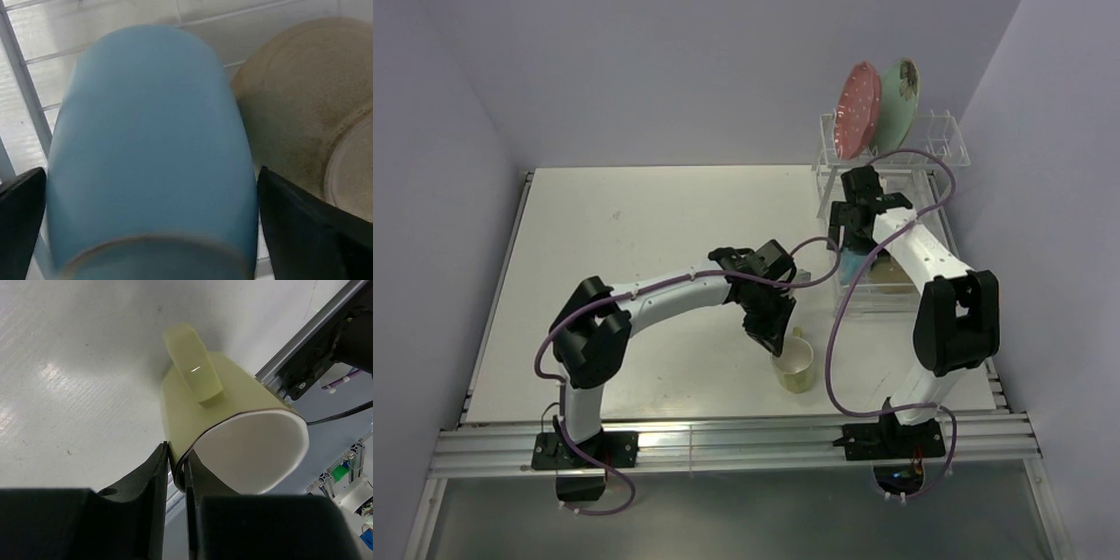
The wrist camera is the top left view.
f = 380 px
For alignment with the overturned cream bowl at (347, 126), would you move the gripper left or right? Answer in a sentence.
Compared with the jaws, the overturned cream bowl at (347, 126) is off to the right.
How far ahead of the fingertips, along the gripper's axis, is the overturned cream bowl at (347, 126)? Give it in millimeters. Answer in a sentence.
In the gripper's forward direction, the gap from the tips to the overturned cream bowl at (347, 126) measures 14 mm.
